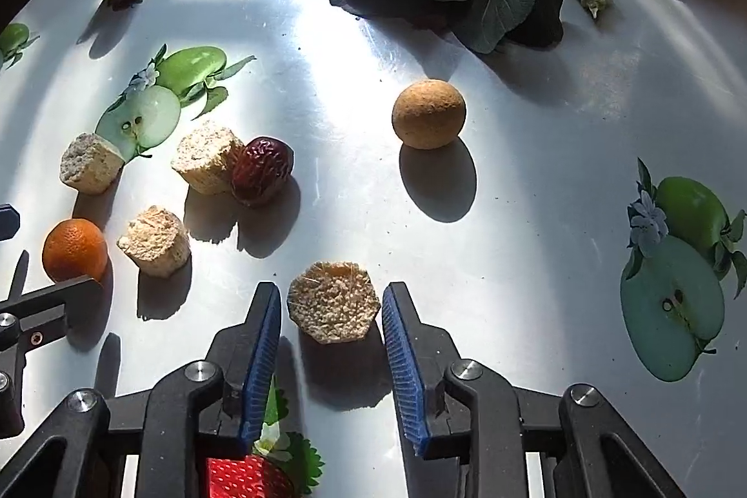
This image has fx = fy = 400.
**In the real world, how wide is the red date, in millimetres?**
19 mm

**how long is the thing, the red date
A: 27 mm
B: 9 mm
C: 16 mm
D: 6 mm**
A

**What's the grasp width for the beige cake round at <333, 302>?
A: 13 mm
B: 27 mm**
B

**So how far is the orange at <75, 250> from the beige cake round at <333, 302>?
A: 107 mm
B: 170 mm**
A

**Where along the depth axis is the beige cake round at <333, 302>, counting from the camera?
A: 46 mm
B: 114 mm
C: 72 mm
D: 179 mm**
B

